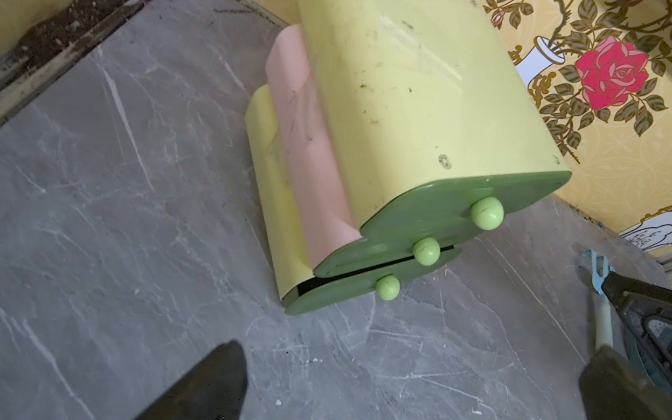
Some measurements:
Give me the direct distance from point <209, 169> to the cabinet at <407, 72>. Roughly is fine.
Answer:
25 cm
In three-dimensional space, how far apart are point <351, 76> and point <193, 335>? Roughly is fine.
Answer:
23 cm
how much deeper in the frame is point <500, 307> than point <452, 229>
Roughly is fine.
Answer:
18 cm
how about the cabinet at <407, 72>, is it farther than 47 cm from the camera
(Y/N)
Answer:
N
How far into the scene is point <597, 12>, counting from the camera? Roughly is fine.
Answer:
42 cm
Which is the far one, point <351, 76> or point <77, 331>?
Answer:
point <77, 331>
How far is point <193, 335> from me, looking through this camera? Roughly is fine.
Answer:
33 cm
